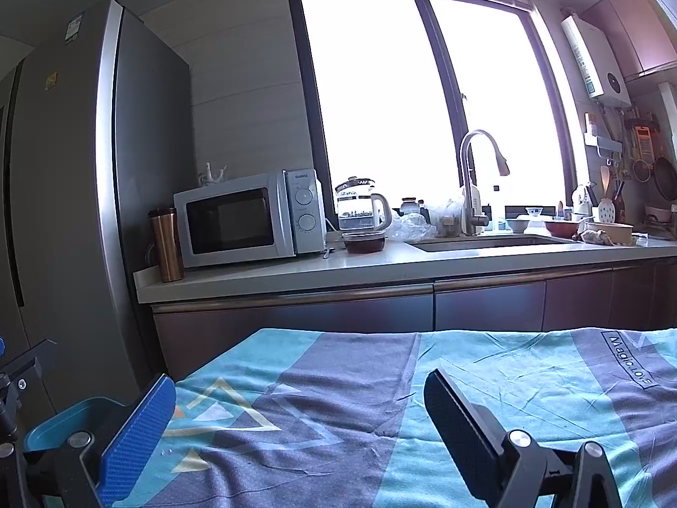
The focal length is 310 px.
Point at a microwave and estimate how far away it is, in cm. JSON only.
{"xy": [261, 215], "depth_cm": 85.8}
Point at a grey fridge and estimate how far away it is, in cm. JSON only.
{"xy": [83, 139], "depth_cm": 58.5}
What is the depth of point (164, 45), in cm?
84.1
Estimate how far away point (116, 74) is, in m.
0.61
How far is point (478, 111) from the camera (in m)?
1.13
